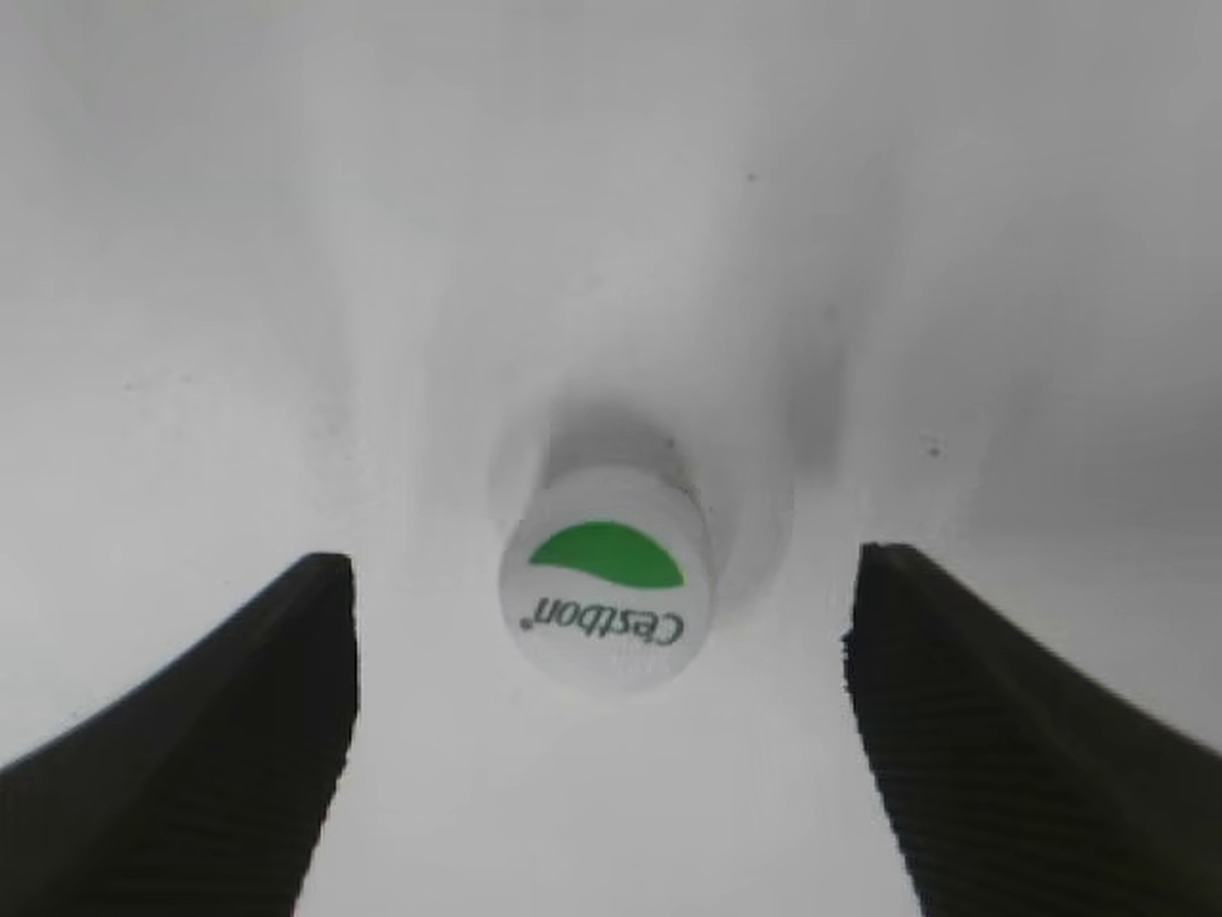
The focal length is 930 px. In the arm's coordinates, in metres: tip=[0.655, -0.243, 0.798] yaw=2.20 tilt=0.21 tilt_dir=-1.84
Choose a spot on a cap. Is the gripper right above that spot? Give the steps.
Cap: pixel (610, 579)
Going straight down, the gripper lands at: (612, 596)
Gap right in the picture ≈ 0.000 m
Gap up in the picture ≈ 0.003 m
Picture right, in the arm's axes = (cos(yaw), sin(yaw)) = (cos(2.20), sin(2.20)) = (-0.589, 0.808)
Picture up, in the arm's axes = (-sin(yaw), cos(yaw)) = (-0.808, -0.589)
Move = gap right * picture right + gap up * picture up = 0.000 * (-0.589, 0.808) + 0.003 * (-0.808, -0.589) = (-0.002, -0.002) m
Goal = tip + move = (0.655, -0.243) + (-0.002, -0.002) = (0.653, -0.245) m
Length of the move = sqrt((-0.002)^2 + (-0.002)^2) = 0.003 m
Lined up (within 0.02 m)? 0.003 < 0.02, so yes
